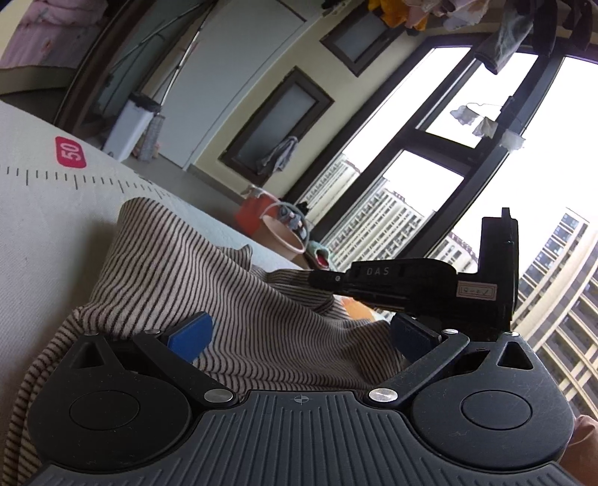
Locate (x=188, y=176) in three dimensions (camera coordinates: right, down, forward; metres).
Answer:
(-0.863, -0.545, 1.979)

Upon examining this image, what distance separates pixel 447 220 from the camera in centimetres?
109.3

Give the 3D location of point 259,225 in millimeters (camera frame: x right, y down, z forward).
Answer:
(-218, -115, 1470)

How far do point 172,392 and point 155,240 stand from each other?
0.361ft

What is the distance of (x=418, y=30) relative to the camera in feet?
4.999

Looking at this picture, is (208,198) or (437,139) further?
(208,198)

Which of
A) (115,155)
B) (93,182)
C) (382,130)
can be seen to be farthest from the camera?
(382,130)

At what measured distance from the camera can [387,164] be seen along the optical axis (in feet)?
5.419

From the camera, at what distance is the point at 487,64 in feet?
2.576

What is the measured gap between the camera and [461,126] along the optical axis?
48.41 inches

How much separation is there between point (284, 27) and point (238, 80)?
57.0 cm

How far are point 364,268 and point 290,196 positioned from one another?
2208mm

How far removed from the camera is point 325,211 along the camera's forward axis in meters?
1.989

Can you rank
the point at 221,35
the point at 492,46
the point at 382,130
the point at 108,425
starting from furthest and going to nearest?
the point at 382,130
the point at 221,35
the point at 492,46
the point at 108,425

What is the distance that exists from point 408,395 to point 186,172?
7.356 ft

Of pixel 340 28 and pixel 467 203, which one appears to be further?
pixel 340 28

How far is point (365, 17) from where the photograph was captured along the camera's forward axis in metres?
1.740

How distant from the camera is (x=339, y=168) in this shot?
216.6 cm

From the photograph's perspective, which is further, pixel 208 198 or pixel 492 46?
pixel 208 198

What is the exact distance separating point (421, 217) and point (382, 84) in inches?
60.27

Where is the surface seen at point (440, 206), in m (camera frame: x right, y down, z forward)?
(0.617, -0.182, 1.119)

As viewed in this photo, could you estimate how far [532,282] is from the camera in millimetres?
785

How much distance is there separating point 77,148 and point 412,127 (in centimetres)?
177.2
